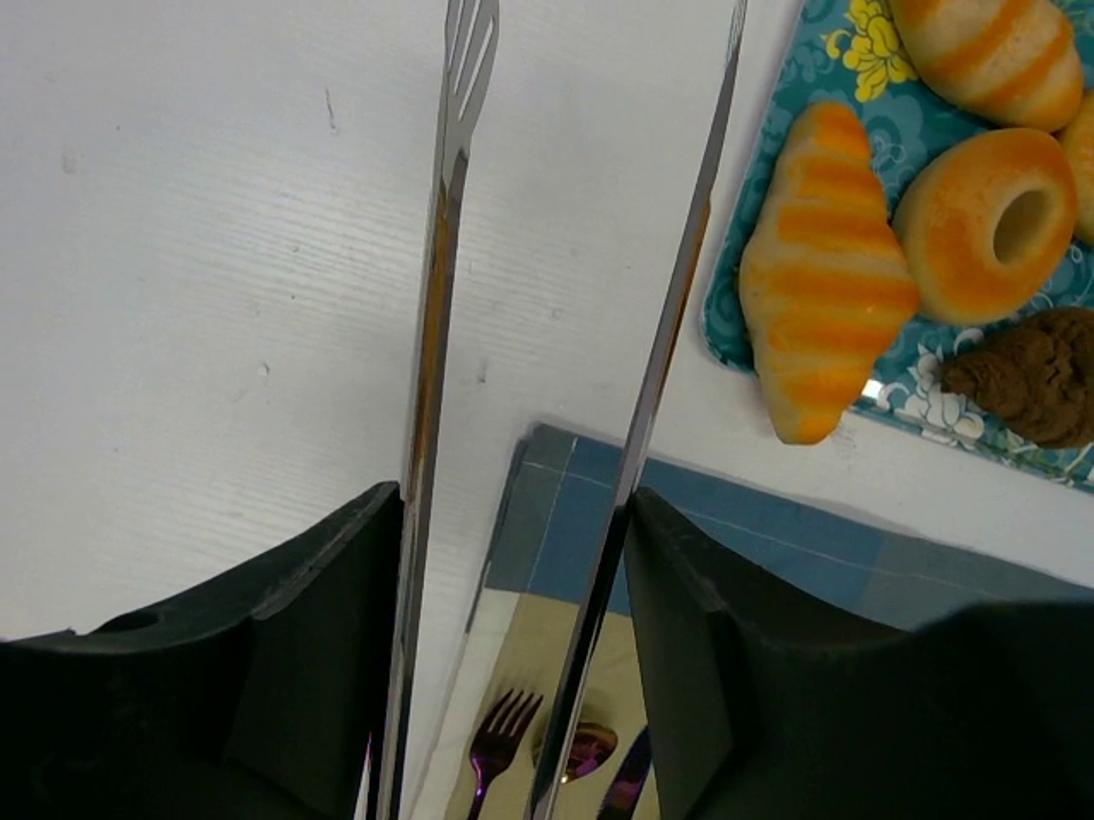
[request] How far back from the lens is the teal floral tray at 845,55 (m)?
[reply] 0.317m
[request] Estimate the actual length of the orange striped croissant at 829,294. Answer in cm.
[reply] 11.9cm
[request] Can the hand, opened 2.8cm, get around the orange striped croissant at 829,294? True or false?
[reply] False
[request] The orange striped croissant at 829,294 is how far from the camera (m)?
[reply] 0.279m
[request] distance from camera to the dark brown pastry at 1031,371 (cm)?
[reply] 32.3cm
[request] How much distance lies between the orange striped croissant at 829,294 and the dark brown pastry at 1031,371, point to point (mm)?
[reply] 129mm
